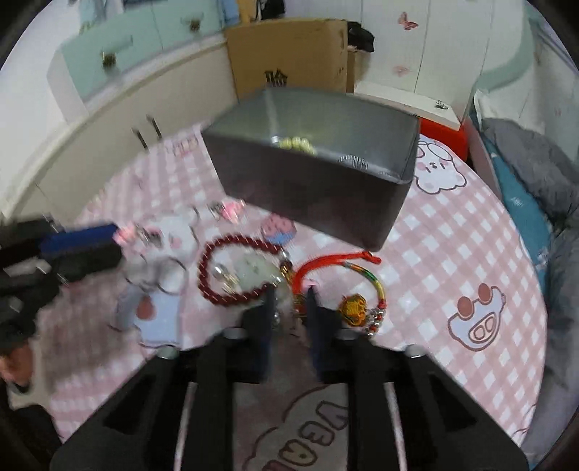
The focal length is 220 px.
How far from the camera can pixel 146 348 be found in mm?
123

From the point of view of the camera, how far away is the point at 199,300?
0.14 meters

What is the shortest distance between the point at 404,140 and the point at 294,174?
105mm

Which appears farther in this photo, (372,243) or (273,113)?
(273,113)

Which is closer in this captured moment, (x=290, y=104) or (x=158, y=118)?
(x=290, y=104)

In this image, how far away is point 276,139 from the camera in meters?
0.22

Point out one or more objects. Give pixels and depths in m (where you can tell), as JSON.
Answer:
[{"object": "red cord bracelet", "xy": [325, 262]}, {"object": "gold charm", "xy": [355, 306], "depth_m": 0.125}, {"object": "dark red bead bracelet", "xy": [232, 268]}]

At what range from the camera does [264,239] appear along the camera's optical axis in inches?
6.51

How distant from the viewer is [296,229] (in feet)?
0.55

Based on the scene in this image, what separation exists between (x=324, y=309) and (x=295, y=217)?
0.280 feet

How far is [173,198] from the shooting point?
0.655 ft

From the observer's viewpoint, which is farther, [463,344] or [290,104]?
[290,104]

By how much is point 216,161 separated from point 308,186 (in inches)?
3.02

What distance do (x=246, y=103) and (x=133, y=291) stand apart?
0.19 metres

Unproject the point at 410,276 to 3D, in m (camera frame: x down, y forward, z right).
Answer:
(0.028, 0.138, 0.085)

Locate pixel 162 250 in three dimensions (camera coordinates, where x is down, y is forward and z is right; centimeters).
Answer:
(1.2, 16.7, -10.7)

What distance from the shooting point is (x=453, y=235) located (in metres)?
0.15

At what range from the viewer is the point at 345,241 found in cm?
15.8
